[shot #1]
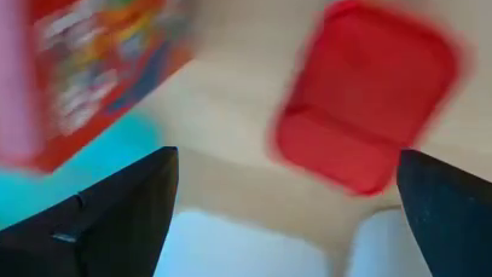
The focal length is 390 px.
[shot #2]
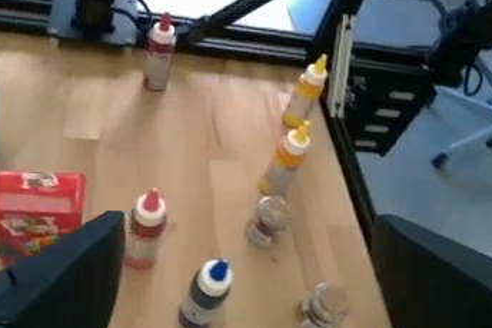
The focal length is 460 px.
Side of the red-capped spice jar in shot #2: left.
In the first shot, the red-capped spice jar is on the right.
